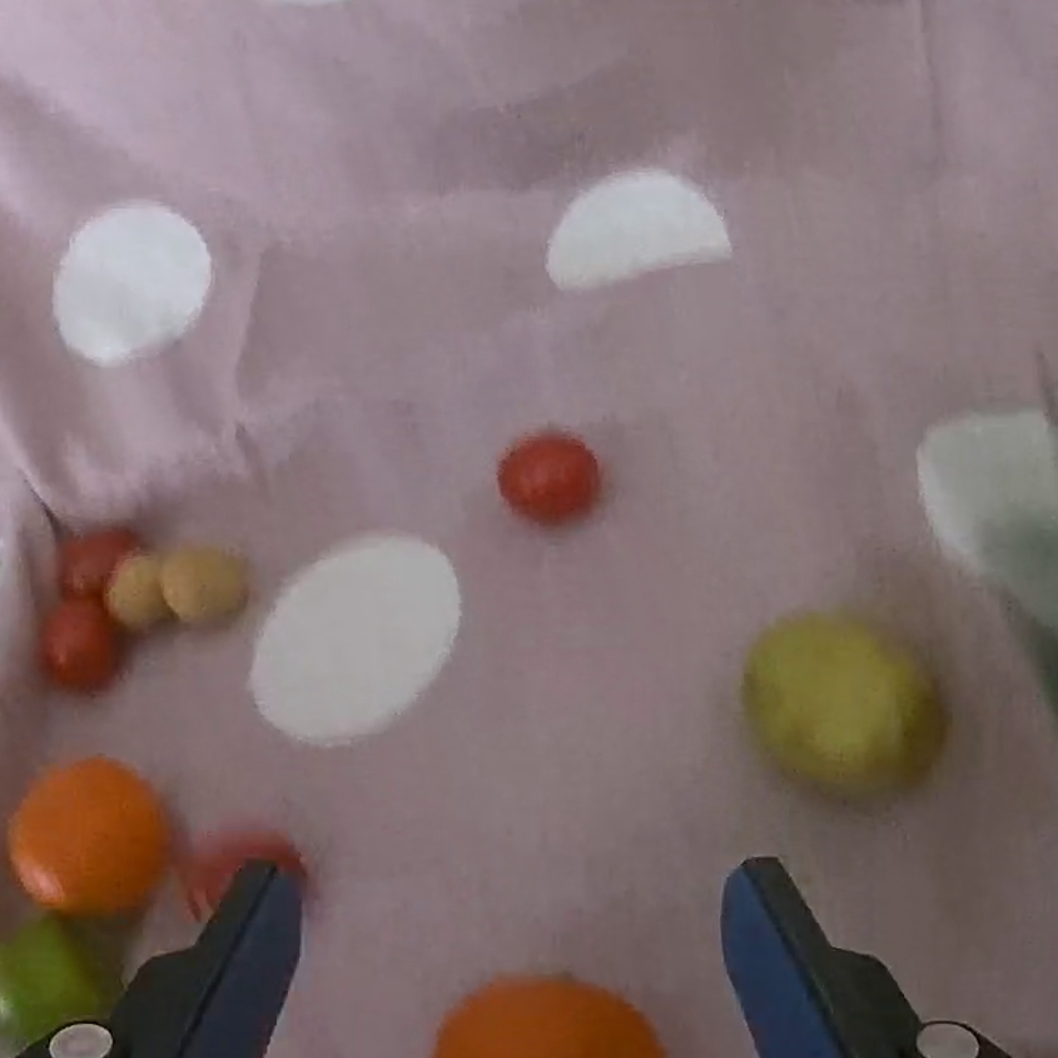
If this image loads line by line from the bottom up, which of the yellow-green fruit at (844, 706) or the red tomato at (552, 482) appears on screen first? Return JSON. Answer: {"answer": "the yellow-green fruit"}
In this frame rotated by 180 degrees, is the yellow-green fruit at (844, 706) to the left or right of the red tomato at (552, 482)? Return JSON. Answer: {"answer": "left"}
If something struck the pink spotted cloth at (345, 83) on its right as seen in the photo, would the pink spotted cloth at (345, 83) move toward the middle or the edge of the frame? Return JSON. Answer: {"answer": "the edge"}
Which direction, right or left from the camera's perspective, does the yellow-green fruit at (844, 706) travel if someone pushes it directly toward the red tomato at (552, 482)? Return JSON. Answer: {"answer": "left"}
